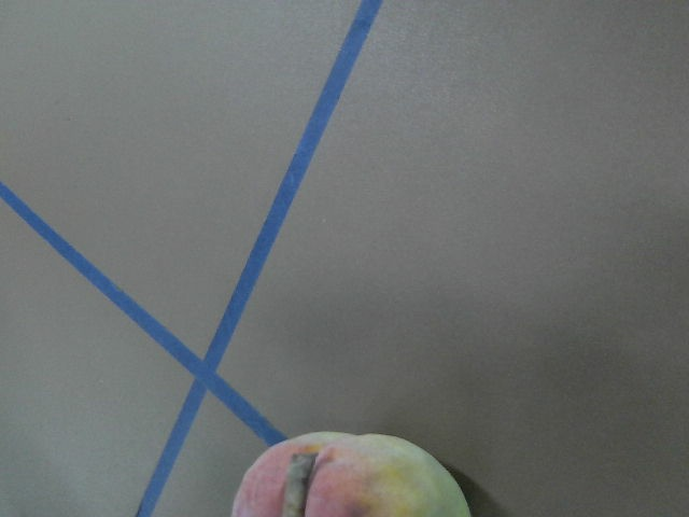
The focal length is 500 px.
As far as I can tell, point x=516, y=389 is 17.9 cm from the camera.
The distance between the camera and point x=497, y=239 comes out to 18.5 cm.
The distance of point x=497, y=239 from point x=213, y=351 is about 15.1 cm.
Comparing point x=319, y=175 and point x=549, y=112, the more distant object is point x=319, y=175.
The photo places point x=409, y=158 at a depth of 20.4 cm.
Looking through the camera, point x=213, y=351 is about 25.3 cm away.
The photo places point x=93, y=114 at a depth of 31.2 cm.
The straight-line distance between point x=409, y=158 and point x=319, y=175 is 4.4 cm.
